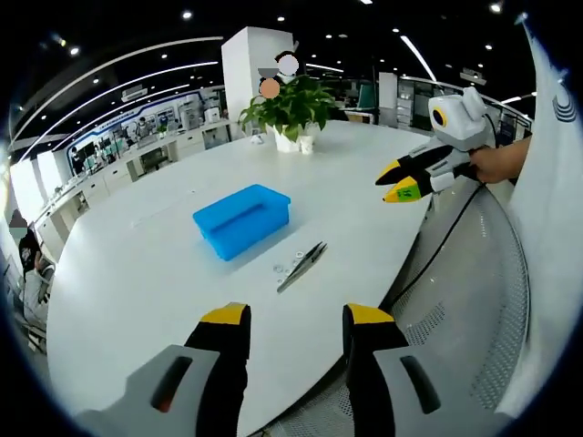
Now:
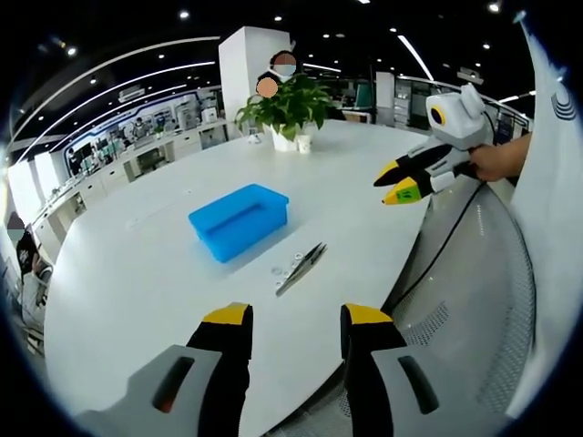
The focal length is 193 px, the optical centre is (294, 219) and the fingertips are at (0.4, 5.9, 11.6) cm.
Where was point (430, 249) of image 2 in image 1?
[429, 249]
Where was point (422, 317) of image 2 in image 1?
[420, 316]
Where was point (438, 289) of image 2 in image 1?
[437, 289]
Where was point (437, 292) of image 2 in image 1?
[436, 292]
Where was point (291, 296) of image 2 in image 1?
[292, 292]
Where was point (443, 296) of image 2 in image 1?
[441, 295]
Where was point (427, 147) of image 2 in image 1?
[429, 148]
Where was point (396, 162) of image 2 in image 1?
[398, 162]
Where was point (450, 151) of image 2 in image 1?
[451, 152]
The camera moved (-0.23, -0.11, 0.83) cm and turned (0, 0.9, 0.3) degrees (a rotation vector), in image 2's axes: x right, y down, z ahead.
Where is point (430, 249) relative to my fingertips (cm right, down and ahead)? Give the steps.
In image 1: (429, 249)
Lens distortion: too large to triangulate
Depth ≈ 25.9 cm
Right of the camera ≈ 22.5 cm
Down from the camera ≈ 5.1 cm
Offset = (right, down, depth) - fingertips = (22.5, 5.1, 25.9) - (0.4, 5.9, 11.6) = (22.1, -0.8, 14.3) cm
If I closed now, would that point be between the fingertips? no
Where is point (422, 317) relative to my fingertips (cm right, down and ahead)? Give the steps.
In image 1: (420, 316)
Lens distortion: too large to triangulate
Depth ≈ 18.4 cm
Right of the camera ≈ 16.4 cm
Down from the camera ≈ 12.6 cm
Offset = (right, down, depth) - fingertips = (16.4, 12.6, 18.4) - (0.4, 5.9, 11.6) = (16.0, 6.7, 6.8) cm
If I closed now, would that point be between the fingertips? no
